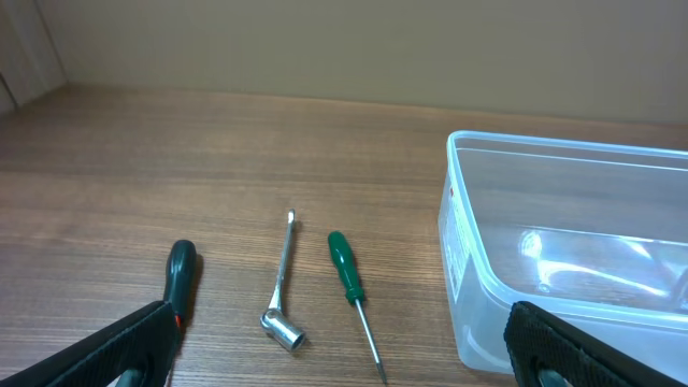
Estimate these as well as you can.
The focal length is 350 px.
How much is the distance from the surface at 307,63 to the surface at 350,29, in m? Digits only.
0.088
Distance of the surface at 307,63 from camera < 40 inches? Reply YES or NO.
YES.
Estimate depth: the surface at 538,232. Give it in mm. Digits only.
355
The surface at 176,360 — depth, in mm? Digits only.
238
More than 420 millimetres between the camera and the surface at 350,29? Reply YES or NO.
YES.
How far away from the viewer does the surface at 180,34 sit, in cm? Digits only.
55.4
